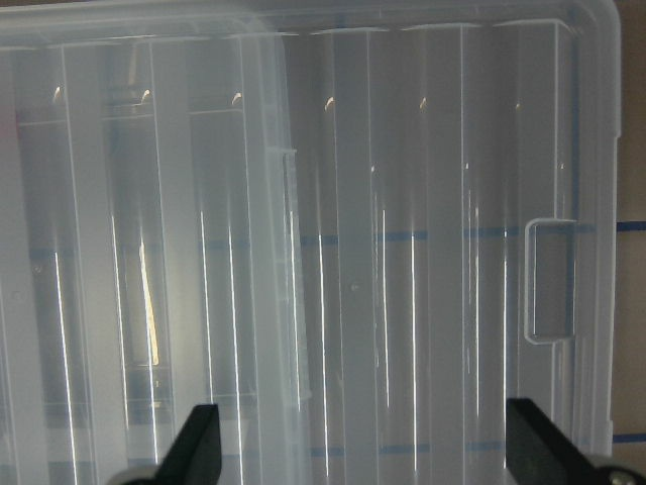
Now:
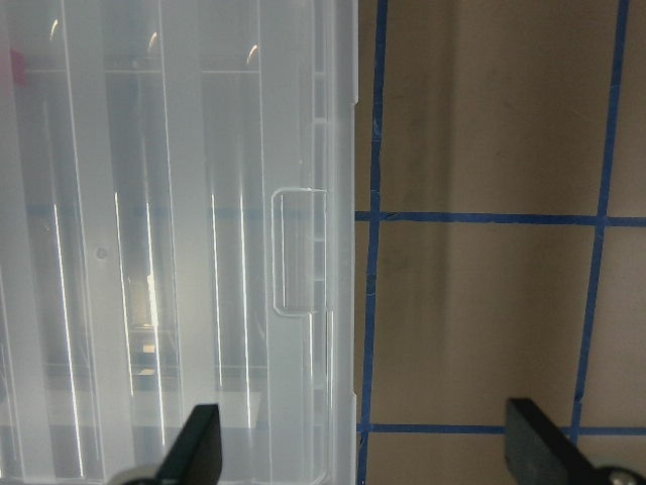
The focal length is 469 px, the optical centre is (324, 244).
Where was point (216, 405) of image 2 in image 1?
on the gripper
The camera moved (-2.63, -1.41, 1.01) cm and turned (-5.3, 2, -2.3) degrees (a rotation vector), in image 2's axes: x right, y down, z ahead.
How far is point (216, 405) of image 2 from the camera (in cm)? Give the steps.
Match in image 1: it moves with the camera, so can't triangulate
Depth ≈ 14.4 cm
